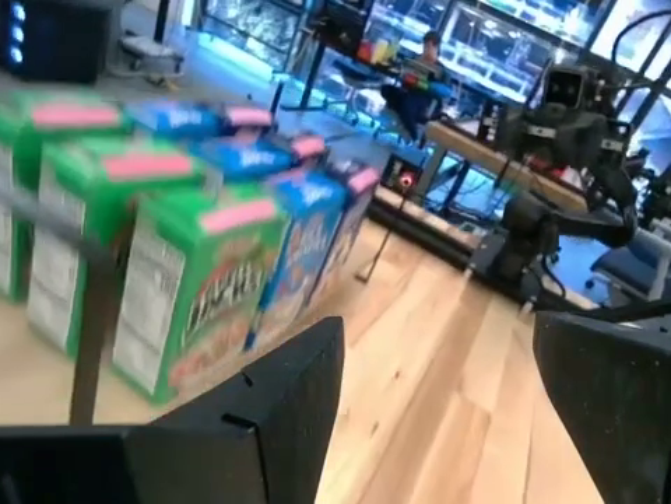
Operator: Which way is the green box at (20, 119) from the gripper, left or right?
A. right B. left
Robot: B. left
Operator: Find how much the green box at (20, 119) is above or below the end effector axis, per the wrist camera.
A. up: 42 mm B. down: 42 mm
Robot: A. up: 42 mm
